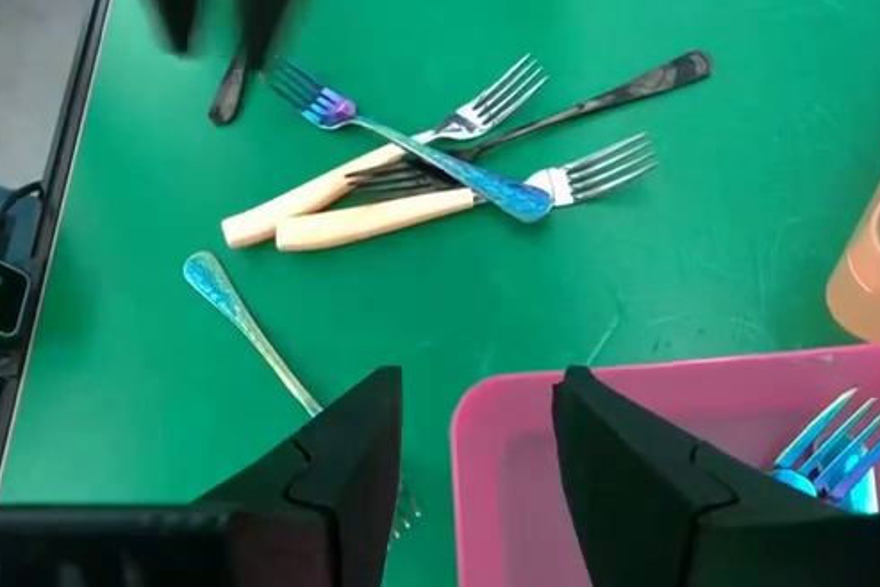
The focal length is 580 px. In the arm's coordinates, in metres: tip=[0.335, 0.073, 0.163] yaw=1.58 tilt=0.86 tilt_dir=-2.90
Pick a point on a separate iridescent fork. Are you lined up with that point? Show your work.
Separate iridescent fork: pixel (247, 334)
Spot straight below the gripper: (545, 502)
Error right in the image: about -0.150 m
Error up in the image: about 0.089 m
Image right, in the arm's axes = (cos(yaw), sin(yaw)) = (cos(1.58), sin(1.58)) = (-0.009, 1.000)
Image up, in the arm's axes = (-sin(yaw), cos(yaw)) = (-1.000, -0.009)
Move = error right * image right + error up * image up = -0.150 * (-0.009, 1.000) + 0.089 * (-1.000, -0.009) = (-0.088, -0.151) m
New position = tip + move = (0.335, 0.073) + (-0.088, -0.151) = (0.247, -0.078) m
Distance to move = sqrt((-0.088)^2 + (-0.151)^2) = 0.175 m
Lined up (within 0.02 m)? 0.175 >= 0.02, so no
